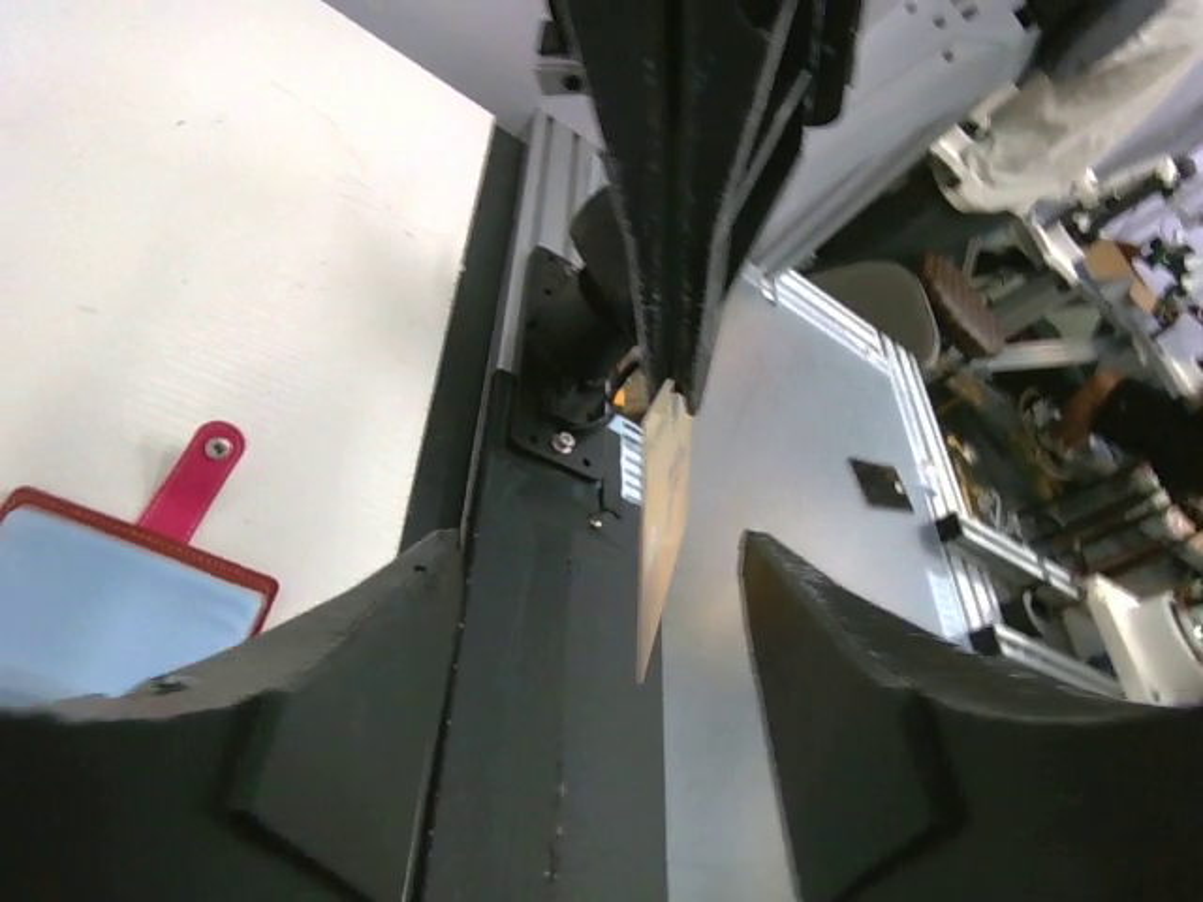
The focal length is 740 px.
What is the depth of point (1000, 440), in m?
3.279
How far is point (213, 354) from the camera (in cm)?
36.0
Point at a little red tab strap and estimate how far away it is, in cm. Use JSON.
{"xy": [185, 497], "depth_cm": 31.1}
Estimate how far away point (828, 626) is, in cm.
9.3
